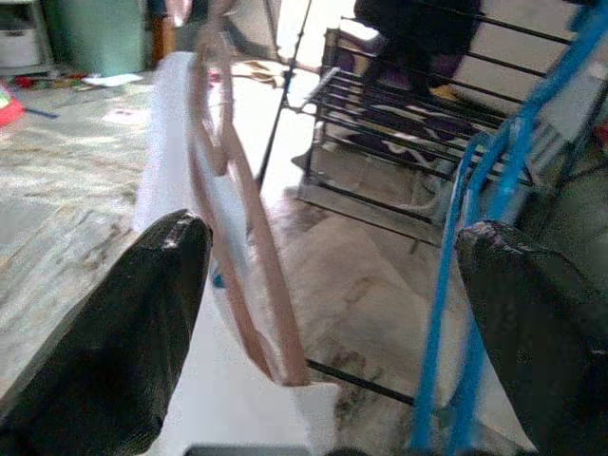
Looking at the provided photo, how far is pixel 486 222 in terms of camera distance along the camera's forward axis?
99 mm

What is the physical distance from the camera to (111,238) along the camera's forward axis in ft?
3.61

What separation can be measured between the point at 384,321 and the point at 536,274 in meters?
1.03

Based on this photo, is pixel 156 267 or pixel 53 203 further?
pixel 53 203

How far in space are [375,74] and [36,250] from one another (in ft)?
3.39

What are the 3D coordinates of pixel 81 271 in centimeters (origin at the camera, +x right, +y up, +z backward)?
(-57.8, -11.8, -100.1)

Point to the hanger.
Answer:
[242, 275]

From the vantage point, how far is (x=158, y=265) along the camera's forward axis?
0.07m

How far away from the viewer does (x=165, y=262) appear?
73 mm

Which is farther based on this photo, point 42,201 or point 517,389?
point 42,201

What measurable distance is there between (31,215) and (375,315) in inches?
40.30

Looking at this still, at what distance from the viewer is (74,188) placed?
1.23 metres

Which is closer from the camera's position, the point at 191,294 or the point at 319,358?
the point at 191,294

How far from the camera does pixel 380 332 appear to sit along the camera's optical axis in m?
1.02

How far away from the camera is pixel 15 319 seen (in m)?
0.87

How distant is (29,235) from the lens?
3.468 feet

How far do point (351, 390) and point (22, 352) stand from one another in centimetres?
72.2

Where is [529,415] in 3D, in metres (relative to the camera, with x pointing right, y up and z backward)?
(0.043, -0.036, -0.073)
